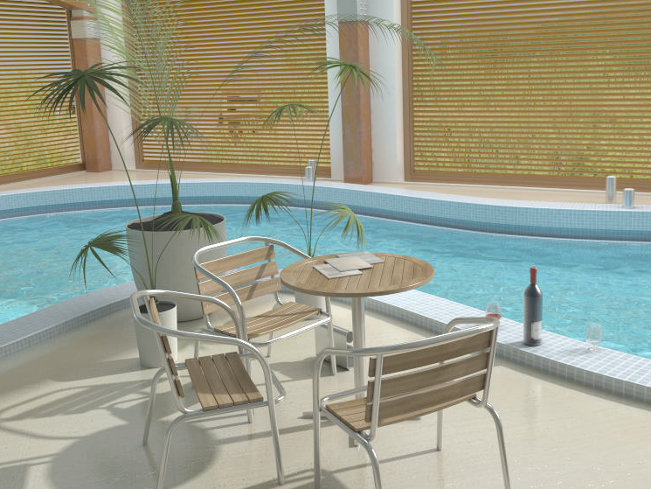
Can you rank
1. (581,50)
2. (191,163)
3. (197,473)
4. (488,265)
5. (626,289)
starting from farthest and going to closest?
(191,163) → (581,50) → (488,265) → (626,289) → (197,473)

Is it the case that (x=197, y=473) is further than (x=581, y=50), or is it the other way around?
(x=581, y=50)

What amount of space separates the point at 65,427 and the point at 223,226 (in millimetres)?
1830

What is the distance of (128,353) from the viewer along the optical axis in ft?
15.3

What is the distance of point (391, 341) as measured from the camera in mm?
4670

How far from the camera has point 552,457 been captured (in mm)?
3241

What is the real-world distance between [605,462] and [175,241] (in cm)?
289

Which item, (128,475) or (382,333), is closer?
(128,475)

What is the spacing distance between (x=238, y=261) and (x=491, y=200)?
5111mm

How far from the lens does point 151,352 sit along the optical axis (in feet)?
14.5

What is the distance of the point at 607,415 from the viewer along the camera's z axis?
359cm

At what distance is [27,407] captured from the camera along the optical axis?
3997mm

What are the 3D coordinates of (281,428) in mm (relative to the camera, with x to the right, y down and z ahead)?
(-201, 850, 3630)

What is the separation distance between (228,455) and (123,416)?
0.71 meters

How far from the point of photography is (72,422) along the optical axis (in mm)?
3795

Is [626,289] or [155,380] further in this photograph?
[626,289]

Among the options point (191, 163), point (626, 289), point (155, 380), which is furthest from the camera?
point (191, 163)

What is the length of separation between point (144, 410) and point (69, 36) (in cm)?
1061

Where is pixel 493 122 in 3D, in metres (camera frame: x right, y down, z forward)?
(2.24, -1.64, 10.25)

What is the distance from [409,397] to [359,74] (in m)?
2.83

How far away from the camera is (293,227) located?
930 cm

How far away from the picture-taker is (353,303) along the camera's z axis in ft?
11.6

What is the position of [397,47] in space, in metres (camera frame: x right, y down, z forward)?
(0.96, -2.64, 10.30)
